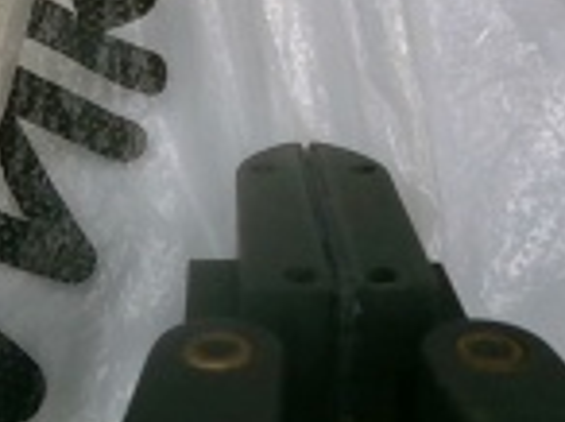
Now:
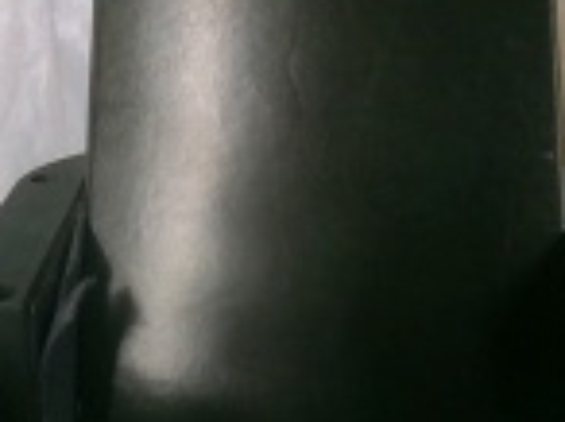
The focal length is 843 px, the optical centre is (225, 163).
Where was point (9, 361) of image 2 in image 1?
on the gripper
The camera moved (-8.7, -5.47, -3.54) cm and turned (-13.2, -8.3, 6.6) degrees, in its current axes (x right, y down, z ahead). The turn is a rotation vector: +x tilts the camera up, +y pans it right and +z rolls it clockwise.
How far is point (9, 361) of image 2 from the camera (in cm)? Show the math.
Same point in image 1: it moves with the camera, so can't triangulate
Estimated depth ≈ 7.2 cm
